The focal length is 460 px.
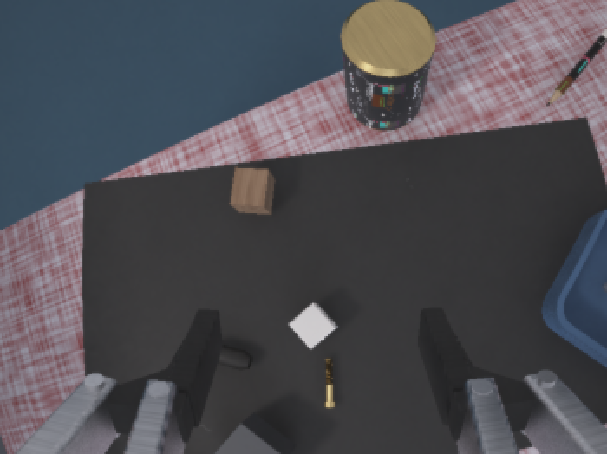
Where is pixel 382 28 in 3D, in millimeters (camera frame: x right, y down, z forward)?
(60, -149, 320)

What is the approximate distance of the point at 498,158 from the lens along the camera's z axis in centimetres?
39.9

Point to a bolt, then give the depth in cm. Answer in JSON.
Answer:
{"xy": [328, 383], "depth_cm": 37.5}

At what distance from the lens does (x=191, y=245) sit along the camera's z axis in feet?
1.381

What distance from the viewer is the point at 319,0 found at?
123.2 centimetres

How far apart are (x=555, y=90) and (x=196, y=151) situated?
36.7cm

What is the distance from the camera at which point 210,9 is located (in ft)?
4.183

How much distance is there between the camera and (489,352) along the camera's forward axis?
0.368m

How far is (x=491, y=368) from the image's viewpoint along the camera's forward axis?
365 mm

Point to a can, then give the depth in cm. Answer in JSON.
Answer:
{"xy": [387, 63], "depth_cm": 31.4}

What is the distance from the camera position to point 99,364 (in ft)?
1.340

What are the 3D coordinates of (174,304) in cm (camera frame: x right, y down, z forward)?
(-11.9, 7.4, 41.2)

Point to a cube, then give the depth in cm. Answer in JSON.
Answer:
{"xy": [313, 324], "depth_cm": 36.6}

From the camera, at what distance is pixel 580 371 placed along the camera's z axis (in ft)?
1.153
